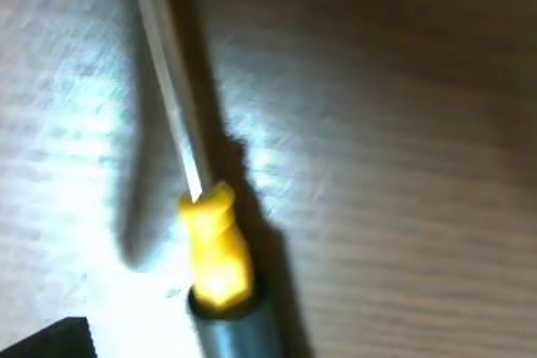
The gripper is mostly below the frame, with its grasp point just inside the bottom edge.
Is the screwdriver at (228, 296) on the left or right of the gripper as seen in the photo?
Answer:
left
